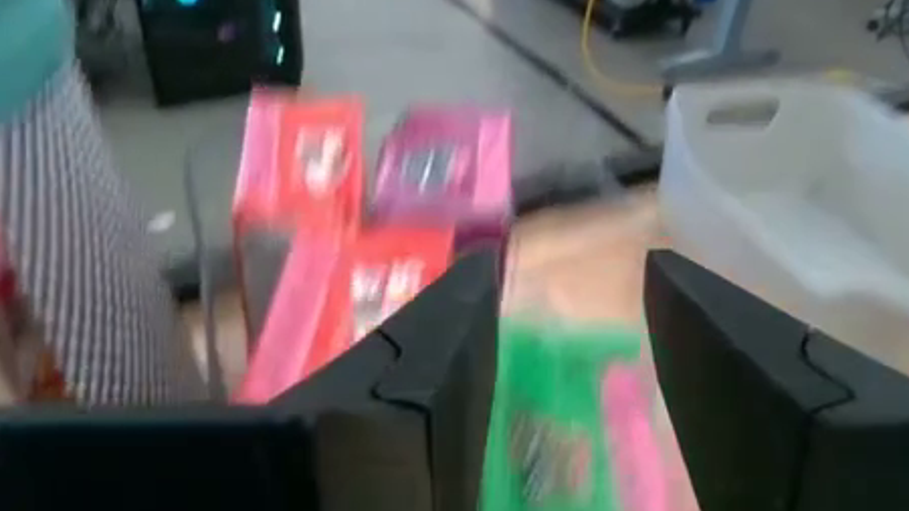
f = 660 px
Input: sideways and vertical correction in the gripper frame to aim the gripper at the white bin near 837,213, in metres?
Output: 0.201 right, then 0.119 down
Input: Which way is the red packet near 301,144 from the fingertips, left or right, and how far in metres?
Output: 0.083 left
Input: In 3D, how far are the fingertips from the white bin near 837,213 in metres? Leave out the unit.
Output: 0.380
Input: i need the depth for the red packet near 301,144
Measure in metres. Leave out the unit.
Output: 0.220
